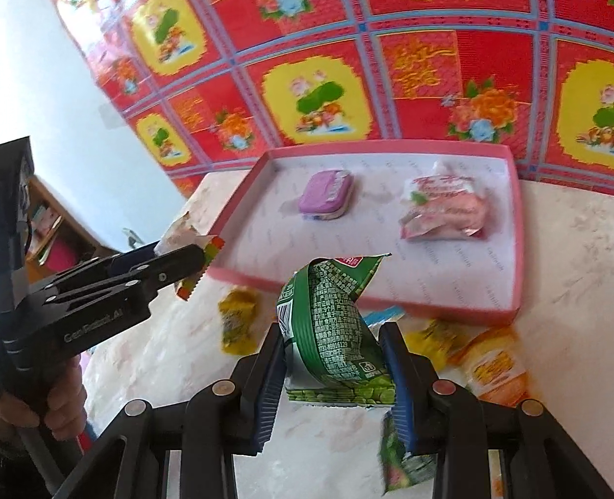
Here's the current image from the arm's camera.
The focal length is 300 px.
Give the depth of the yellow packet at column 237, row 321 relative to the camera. 0.236 m.
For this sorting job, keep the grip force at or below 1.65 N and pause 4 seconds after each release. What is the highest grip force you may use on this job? 1.65 N
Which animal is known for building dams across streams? Beavers are known for building dams across streams.
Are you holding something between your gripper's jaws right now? Yes, a packet.
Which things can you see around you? A tray, several snack packets, a small purple item, a patterned cloth, a second black gripper and part of a hand.
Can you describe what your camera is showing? A black gripper holds a green snack packet in front of a shallow white tray with a pink rim, with other small packets on a pale tabletop and a red patterned cloth behind.
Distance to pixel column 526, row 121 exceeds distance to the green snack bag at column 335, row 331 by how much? 0.099 m more distance.
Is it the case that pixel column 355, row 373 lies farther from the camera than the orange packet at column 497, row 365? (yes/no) no
